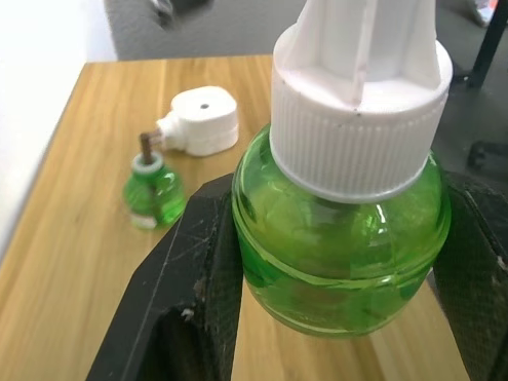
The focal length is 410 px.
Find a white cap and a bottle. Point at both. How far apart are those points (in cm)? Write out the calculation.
White cap: at (363, 71), depth ≈ 5.5 cm
Bottle: at (343, 210), depth ≈ 6.4 cm
Gap across the image ≈ 2.0 cm
Depth gap = 6.4 - 5.5 = 0.9 cm
Straight-line distance = √(gap across the image² + depth gap²) = √(2.0² + 0.9²) = 2.2 cm
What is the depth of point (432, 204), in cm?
6.9
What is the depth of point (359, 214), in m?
0.064
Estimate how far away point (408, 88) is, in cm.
5.7
